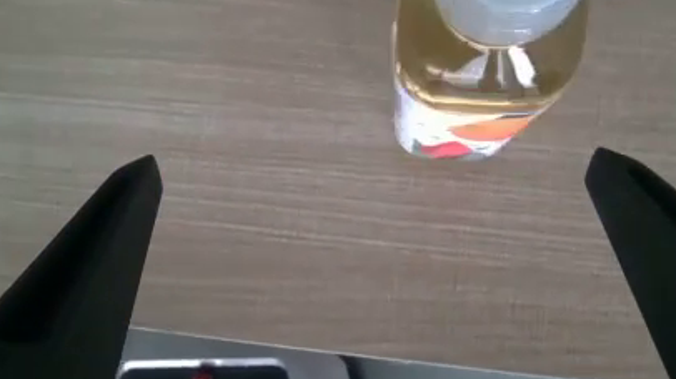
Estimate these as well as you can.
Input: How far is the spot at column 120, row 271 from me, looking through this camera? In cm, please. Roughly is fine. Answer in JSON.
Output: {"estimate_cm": 10}
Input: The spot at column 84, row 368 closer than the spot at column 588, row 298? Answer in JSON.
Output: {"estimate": true}
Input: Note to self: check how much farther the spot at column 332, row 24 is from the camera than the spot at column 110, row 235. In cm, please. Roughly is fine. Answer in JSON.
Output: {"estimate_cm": 24}
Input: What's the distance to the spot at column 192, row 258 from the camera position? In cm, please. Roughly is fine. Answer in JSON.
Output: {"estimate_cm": 32}
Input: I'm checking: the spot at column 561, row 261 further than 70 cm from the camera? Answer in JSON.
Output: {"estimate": false}
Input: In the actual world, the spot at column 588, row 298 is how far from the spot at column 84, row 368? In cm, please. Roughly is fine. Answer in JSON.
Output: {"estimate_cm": 28}
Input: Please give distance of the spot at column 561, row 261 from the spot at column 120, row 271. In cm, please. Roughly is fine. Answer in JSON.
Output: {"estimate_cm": 26}
